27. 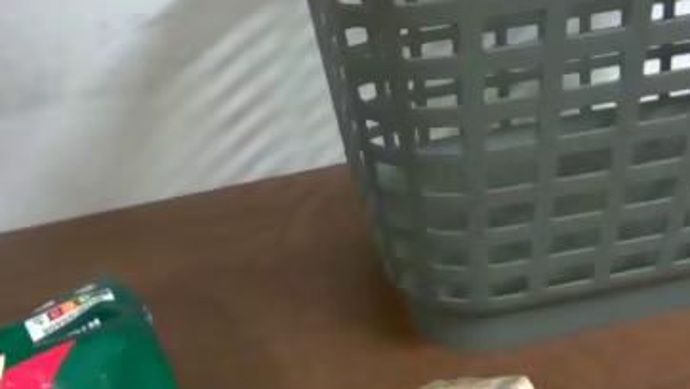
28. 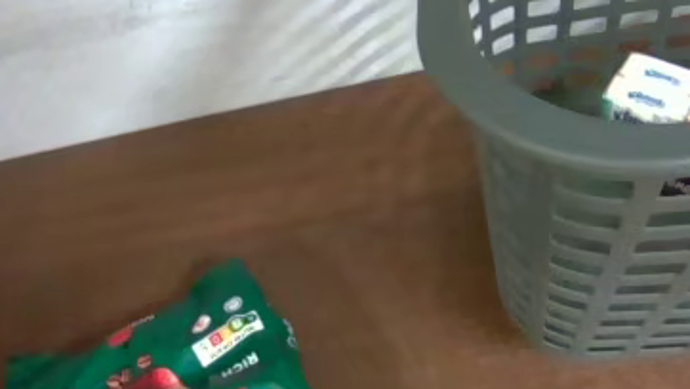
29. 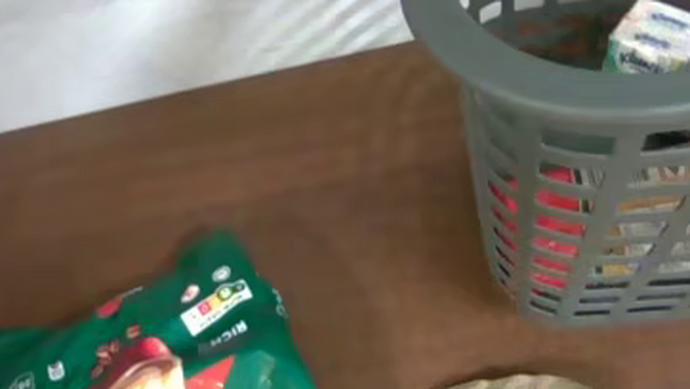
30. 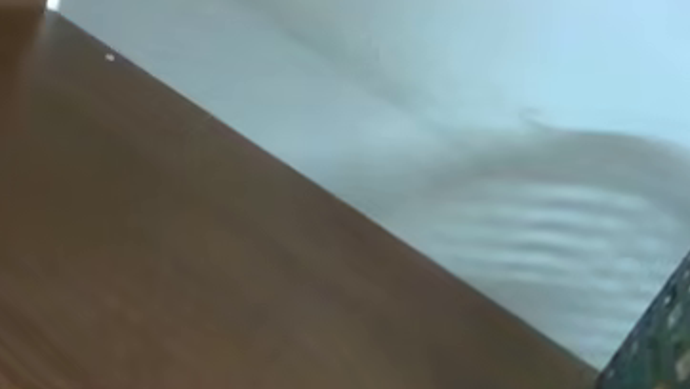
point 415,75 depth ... 60.9 centimetres.
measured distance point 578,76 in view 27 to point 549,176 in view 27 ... 4.9 centimetres.
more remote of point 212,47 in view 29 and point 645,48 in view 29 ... Point 212,47 in view 29.
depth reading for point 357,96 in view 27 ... 29.4 centimetres.
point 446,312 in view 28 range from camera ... 46.1 centimetres.
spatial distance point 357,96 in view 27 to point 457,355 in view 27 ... 16.9 centimetres.
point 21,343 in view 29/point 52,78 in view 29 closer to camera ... Point 21,343 in view 29.
